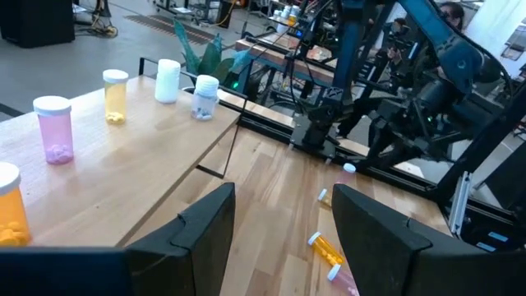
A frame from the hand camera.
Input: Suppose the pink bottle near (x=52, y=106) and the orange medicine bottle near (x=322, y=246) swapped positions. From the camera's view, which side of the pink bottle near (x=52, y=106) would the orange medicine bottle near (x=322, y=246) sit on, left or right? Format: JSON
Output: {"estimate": "left"}
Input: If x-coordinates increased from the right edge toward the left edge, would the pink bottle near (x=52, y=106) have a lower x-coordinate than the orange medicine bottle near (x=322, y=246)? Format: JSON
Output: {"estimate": "no"}
